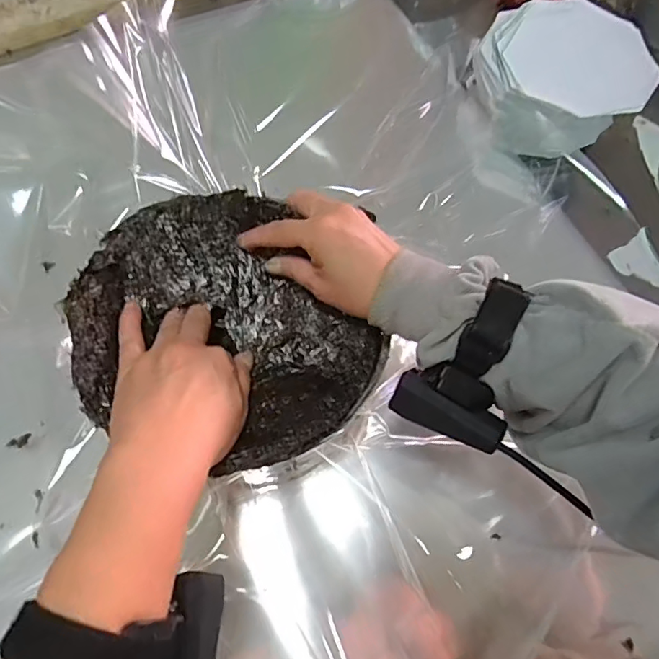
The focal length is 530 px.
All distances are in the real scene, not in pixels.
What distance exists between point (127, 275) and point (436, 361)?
0.703 feet

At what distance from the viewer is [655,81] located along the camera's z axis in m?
0.49

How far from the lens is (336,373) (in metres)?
0.36

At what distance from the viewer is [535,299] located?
0.994ft

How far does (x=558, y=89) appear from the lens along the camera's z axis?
56.4 cm

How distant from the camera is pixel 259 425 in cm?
32.7

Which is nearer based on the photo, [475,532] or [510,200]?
[475,532]

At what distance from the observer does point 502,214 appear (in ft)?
1.94

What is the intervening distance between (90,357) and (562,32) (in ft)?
1.91

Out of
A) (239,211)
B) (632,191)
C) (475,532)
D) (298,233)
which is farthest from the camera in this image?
(632,191)

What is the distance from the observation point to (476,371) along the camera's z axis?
12.26 inches

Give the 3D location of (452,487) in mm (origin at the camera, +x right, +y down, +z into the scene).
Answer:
(115, 148, 498)

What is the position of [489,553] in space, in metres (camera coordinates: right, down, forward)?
(0.149, 0.208, 0.493)

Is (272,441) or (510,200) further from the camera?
(510,200)

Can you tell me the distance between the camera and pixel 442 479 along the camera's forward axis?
0.50 metres

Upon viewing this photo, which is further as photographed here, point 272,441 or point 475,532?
point 475,532

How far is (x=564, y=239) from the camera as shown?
521 mm

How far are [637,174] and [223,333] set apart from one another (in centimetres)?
48.9

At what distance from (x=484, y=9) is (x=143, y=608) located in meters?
0.75

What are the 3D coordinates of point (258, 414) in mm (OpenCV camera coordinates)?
(-45, 53, 334)

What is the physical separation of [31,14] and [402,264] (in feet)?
1.88

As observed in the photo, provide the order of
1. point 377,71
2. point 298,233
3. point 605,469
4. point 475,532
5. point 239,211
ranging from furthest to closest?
point 377,71, point 475,532, point 239,211, point 298,233, point 605,469

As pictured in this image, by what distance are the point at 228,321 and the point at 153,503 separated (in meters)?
0.14
